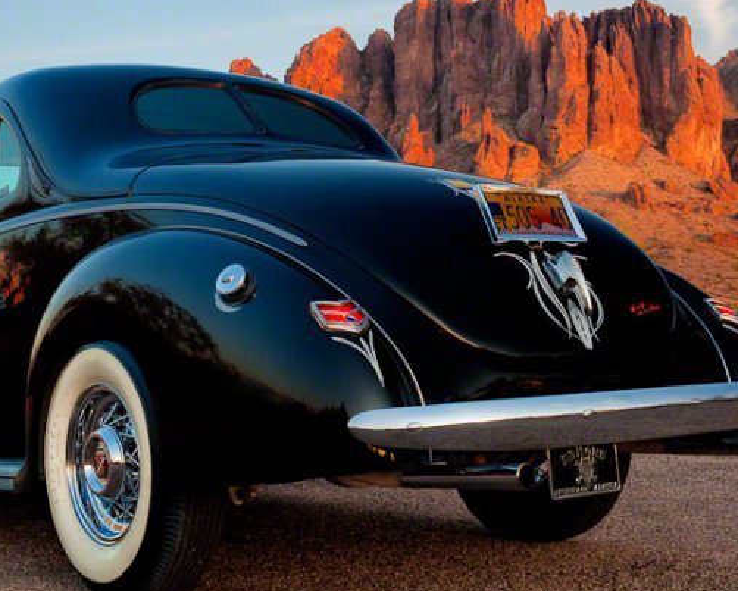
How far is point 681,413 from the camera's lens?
335 cm

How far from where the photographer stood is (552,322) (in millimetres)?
3350

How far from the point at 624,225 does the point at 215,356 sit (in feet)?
198

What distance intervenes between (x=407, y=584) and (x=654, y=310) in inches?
48.9

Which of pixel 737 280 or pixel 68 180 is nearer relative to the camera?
pixel 68 180

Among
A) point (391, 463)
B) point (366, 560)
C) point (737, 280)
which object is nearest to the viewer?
point (391, 463)

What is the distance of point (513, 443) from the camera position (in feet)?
9.86

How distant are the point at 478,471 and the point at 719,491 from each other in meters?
3.64

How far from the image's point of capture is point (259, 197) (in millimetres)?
3473

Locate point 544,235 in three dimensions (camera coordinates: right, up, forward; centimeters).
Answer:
(55, 19, 352)

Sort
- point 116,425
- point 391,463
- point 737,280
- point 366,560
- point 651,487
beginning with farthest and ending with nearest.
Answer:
point 737,280 > point 651,487 > point 366,560 > point 116,425 > point 391,463

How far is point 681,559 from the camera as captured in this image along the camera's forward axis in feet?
14.2

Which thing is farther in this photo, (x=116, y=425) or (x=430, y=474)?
(x=116, y=425)

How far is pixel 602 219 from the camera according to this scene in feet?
13.8

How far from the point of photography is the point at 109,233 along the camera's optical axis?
3.80 metres

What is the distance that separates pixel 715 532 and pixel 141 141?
2936 millimetres

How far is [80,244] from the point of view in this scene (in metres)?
3.93

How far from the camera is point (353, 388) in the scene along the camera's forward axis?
2988 mm

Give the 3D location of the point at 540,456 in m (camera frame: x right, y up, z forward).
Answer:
(0.50, -0.47, 3.28)

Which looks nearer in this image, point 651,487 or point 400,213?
point 400,213

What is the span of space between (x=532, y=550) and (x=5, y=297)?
2.34 metres

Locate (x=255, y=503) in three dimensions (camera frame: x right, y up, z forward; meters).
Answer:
(-0.59, -1.08, 5.78)

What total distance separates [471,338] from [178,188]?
3.72 ft
